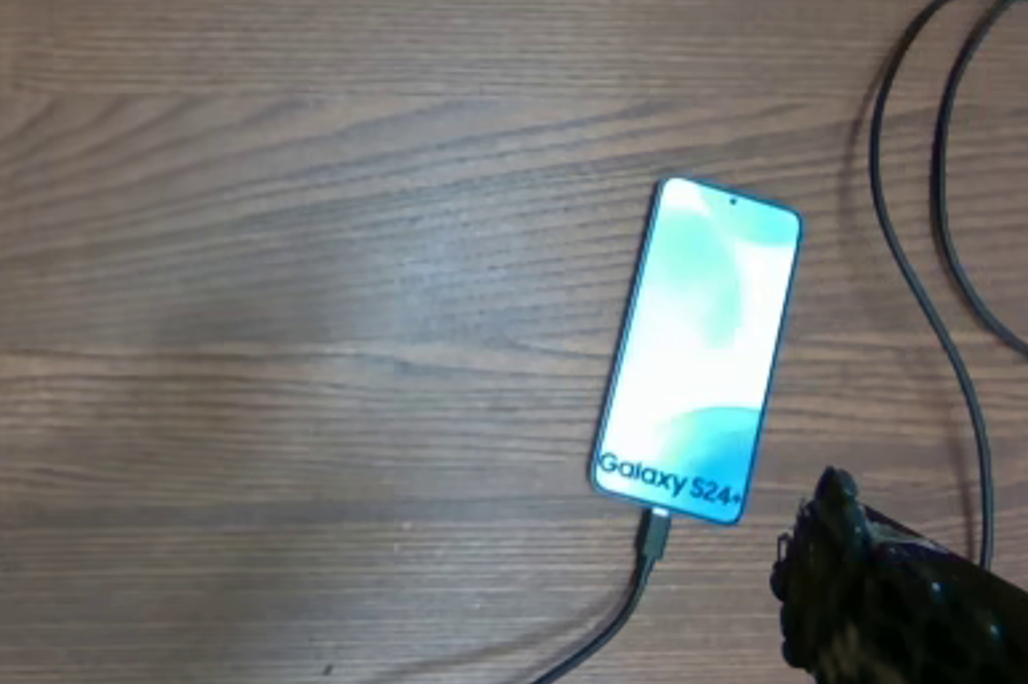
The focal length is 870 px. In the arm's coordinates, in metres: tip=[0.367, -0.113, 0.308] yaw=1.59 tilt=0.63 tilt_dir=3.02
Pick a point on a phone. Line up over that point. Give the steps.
Phone: at (717, 270)
Going straight down, the gripper lands at: (322, 418)
Error right in the picture ≈ 0.190 m
Error up in the picture ≈ 0.073 m
Picture right, in the arm's axes = (cos(yaw), sin(yaw)) = (cos(1.59), sin(1.59)) = (-0.019, 1.000)
Picture up, in the arm's axes = (-sin(yaw), cos(yaw)) = (-1.000, -0.019)
Move = error right * picture right + error up * picture up = 0.190 * (-0.019, 1.000) + 0.073 * (-1.000, -0.019) = (-0.077, 0.189) m
Target = tip + move = (0.367, -0.113) + (-0.077, 0.189) = (0.290, 0.076) m
Length of the move = sqrt((-0.077)^2 + 0.189^2) = 0.204 m
Already lined up (within 0.02 m)? 0.204 >= 0.02, so no
